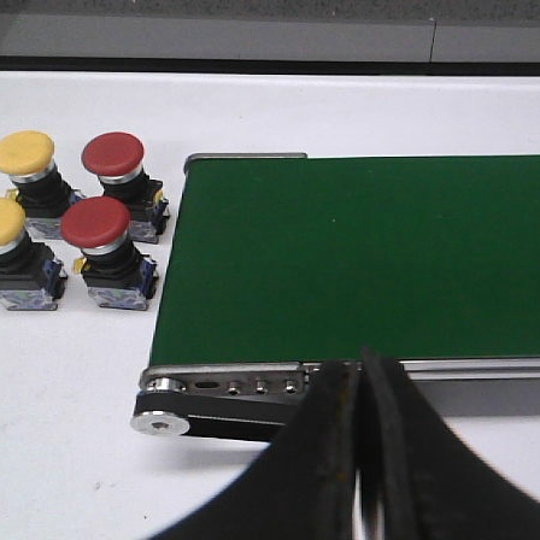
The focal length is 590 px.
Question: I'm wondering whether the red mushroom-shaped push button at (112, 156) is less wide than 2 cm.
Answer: Nope

